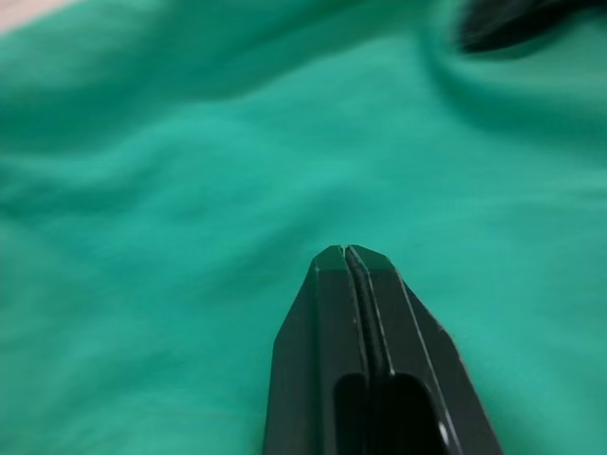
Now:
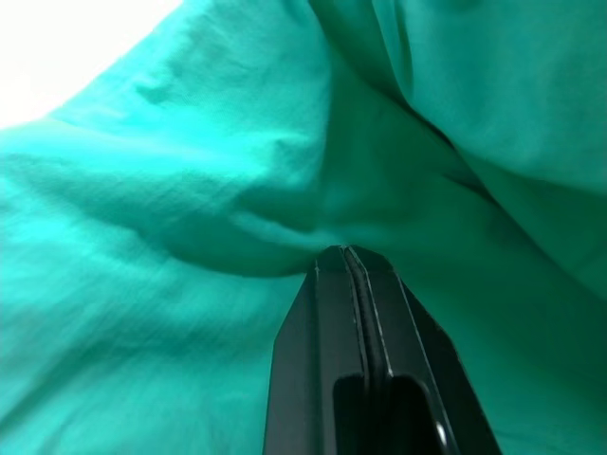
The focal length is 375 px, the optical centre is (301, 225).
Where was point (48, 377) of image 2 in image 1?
out of view
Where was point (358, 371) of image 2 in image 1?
on the gripper
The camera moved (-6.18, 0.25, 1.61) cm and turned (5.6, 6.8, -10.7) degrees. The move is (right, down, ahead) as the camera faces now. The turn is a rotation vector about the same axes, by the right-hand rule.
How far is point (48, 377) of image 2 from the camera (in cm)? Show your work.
In image 1: out of view, so can't triangulate
Depth by eye ≈ 6.7 cm
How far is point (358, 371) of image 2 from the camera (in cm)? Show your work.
In image 1: it moves with the camera, so can't triangulate
Depth by eye ≈ 5.8 cm
